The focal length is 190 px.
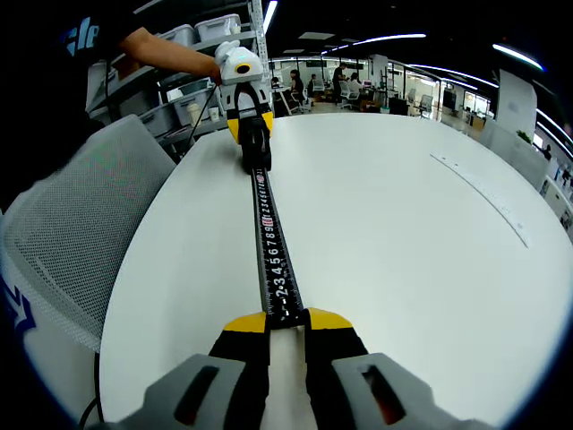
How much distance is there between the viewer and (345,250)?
0.164 m

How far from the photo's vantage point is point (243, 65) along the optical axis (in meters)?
0.236

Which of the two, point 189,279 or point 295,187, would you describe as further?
point 295,187

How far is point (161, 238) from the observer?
0.197 m

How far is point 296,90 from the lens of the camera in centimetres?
372.8

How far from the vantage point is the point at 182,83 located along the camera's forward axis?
166.9cm

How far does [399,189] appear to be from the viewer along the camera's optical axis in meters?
0.228

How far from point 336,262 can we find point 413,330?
88 millimetres

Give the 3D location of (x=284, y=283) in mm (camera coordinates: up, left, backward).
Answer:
(-46, 4, -134)

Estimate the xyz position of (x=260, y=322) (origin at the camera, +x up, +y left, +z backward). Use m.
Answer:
(-0.052, 0.015, -0.086)

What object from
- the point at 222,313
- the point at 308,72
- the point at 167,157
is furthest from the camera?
the point at 308,72

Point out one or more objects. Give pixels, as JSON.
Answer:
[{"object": "mesh chair", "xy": [72, 206]}]

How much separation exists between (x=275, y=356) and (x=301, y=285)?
5.9 centimetres

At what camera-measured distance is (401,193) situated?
0.220 meters

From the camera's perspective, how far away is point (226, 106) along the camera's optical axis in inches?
11.45

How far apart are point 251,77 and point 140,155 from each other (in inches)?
10.98

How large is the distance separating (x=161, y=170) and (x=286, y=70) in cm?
563.2

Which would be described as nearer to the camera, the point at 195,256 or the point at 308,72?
the point at 195,256
